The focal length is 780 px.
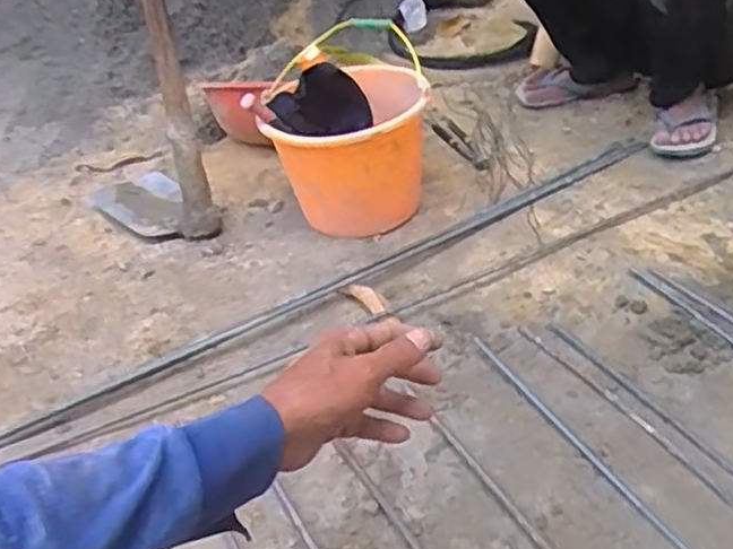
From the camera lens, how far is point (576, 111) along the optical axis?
61.77 inches

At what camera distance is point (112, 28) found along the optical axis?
181.7cm

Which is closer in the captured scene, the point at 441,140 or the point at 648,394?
the point at 648,394

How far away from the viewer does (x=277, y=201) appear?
1.44 metres

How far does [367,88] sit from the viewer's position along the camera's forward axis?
1.33m

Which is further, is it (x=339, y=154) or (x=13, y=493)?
(x=339, y=154)

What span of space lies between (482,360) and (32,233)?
815 millimetres

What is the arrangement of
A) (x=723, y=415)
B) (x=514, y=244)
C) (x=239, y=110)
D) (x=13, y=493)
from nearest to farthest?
(x=13, y=493) → (x=723, y=415) → (x=514, y=244) → (x=239, y=110)

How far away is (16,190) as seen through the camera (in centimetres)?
145.2

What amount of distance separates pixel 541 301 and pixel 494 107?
2.082ft

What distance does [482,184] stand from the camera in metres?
1.38

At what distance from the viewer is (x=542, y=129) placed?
1.54 metres

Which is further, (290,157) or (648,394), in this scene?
(290,157)

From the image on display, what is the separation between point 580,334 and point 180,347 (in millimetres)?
546

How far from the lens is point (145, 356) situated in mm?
1078

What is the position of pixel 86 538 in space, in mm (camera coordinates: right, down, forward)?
(-144, 136, 413)

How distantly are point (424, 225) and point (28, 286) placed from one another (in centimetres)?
63.1

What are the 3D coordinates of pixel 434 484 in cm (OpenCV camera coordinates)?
(8.0, 24.3, 90.2)

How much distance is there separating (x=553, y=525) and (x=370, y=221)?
0.60m

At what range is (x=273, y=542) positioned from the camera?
84.6 centimetres

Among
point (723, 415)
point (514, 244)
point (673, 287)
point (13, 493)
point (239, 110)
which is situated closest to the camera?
point (13, 493)

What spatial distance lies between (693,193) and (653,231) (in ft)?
0.44

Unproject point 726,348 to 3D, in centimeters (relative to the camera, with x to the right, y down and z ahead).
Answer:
(47.3, 9.7, 99.7)
